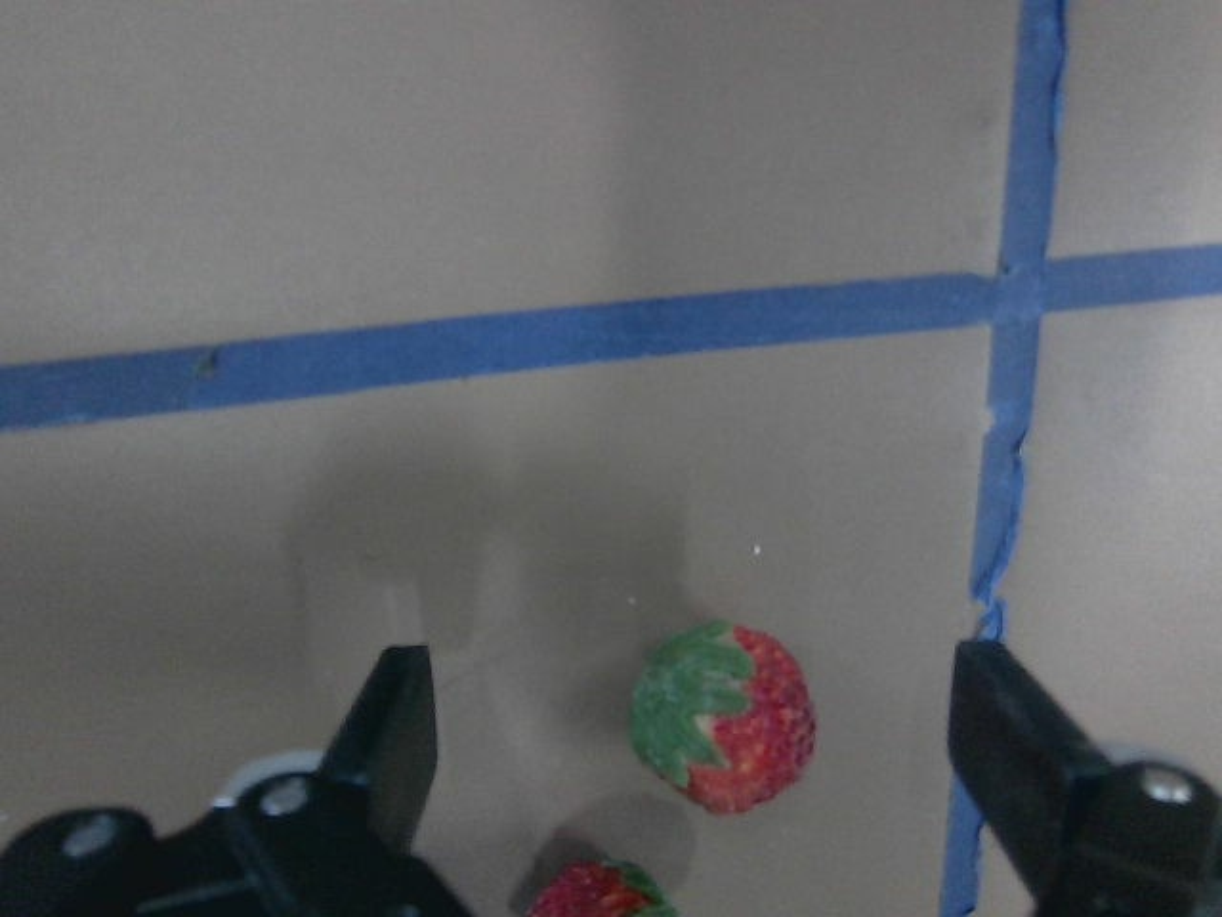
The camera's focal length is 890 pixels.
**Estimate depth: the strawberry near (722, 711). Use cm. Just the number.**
14.8

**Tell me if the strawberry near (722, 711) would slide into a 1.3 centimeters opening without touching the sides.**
No

